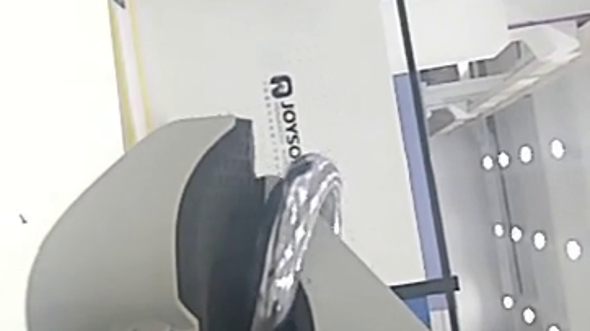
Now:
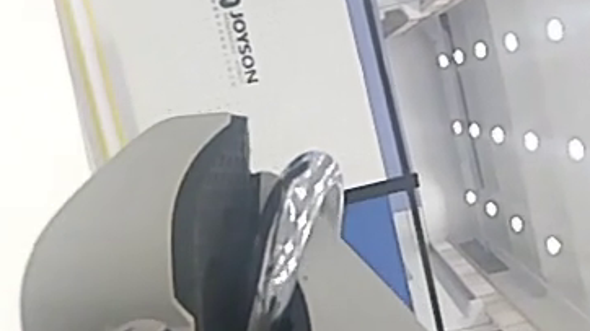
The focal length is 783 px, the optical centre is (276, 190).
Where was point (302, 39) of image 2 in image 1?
[349, 133]
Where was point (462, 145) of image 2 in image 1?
[502, 249]
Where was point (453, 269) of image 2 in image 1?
out of view
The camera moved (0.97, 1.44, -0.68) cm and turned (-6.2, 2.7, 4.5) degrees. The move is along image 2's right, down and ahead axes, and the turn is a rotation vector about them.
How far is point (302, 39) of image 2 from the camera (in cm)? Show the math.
Match in image 1: (349, 133)
Lens distortion: small
Corrected for the turn = (349, 133) rotated by (6.2, -2.7, -4.5) degrees = (305, 43)
Shift in y = 43 − 39 = 4 px, too small to triangulate
Depth by eye ≈ 298.4 cm
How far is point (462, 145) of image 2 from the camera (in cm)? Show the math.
Match in image 1: (502, 249)
Lens distortion: small
Corrected for the turn = (502, 249) rotated by (6.2, -2.7, -4.5) degrees = (463, 148)
Shift in y = 148 − 145 = 3 px, too small to triangulate
Depth by eye ≈ 687.4 cm
